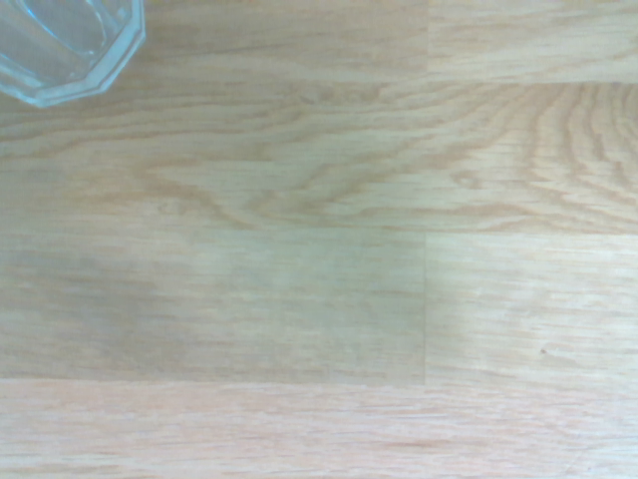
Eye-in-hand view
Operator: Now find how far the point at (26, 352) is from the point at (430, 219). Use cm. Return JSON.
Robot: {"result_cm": 14.1}
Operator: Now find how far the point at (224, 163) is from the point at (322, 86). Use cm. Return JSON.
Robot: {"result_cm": 4.2}
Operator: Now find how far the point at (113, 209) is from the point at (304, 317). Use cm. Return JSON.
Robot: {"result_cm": 7.4}
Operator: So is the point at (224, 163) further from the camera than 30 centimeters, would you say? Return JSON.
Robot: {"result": false}
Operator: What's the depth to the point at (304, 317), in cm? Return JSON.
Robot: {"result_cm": 20.1}
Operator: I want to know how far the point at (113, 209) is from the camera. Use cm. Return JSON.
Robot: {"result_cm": 20.4}
